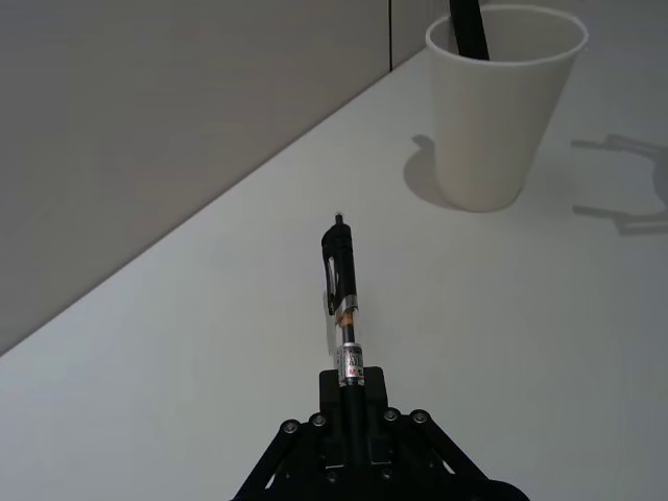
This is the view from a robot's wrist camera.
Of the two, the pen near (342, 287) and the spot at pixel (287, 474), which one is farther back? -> The pen near (342, 287).
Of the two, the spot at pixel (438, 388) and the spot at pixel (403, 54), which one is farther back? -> The spot at pixel (403, 54).
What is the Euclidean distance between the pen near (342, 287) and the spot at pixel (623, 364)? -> 15.9 cm.
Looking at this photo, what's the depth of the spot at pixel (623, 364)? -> 21.5 cm.
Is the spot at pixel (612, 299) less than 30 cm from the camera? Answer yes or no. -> Yes.
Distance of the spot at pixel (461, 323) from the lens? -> 23.5 cm.
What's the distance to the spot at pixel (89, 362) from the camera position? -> 22.3 cm.
